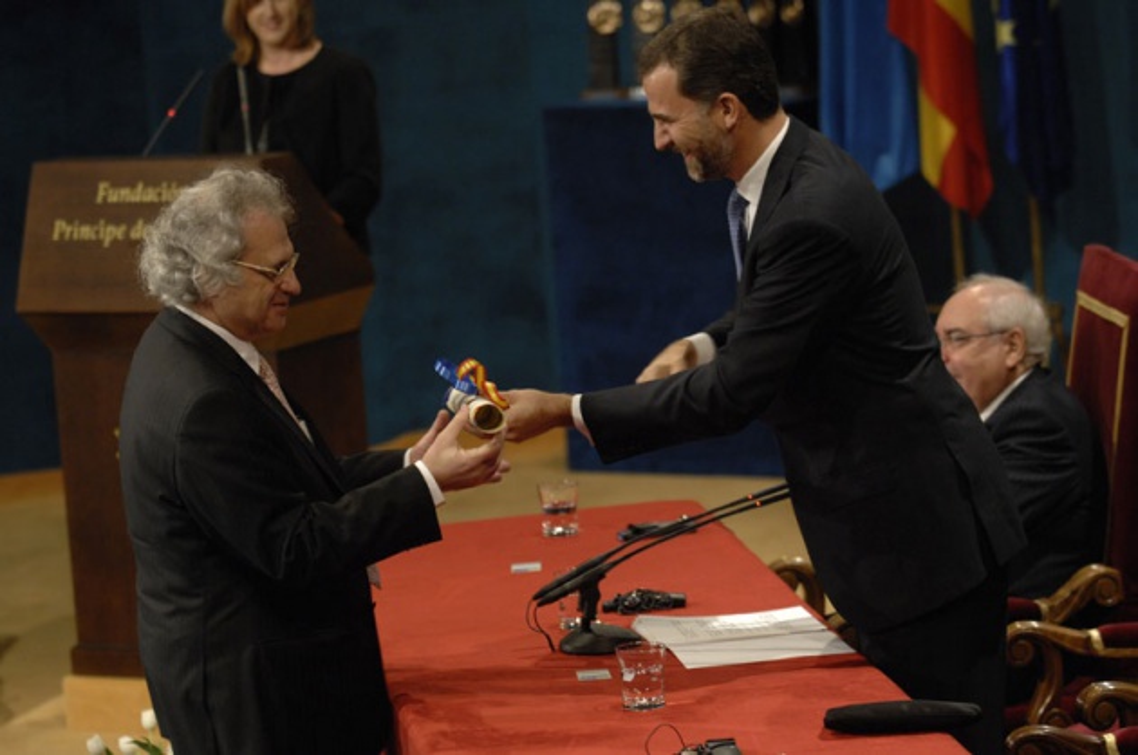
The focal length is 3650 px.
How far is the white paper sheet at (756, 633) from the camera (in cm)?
643.4
